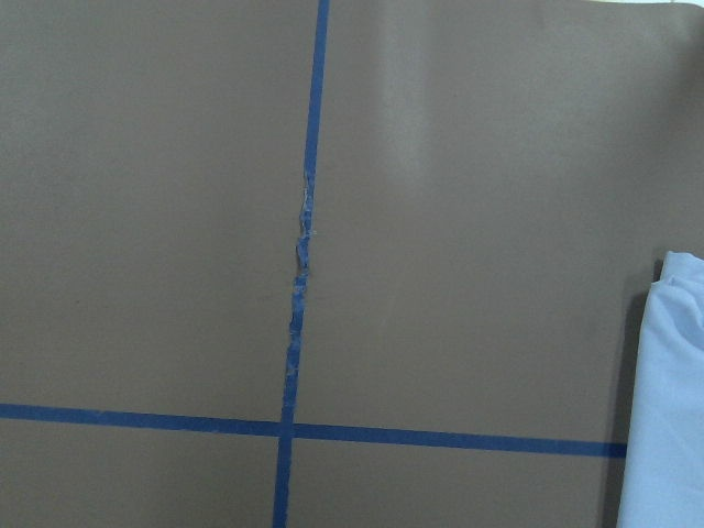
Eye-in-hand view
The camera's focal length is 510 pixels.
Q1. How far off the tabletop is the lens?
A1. about 37.9 centimetres

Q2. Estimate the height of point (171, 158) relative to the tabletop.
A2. about 0.0 centimetres

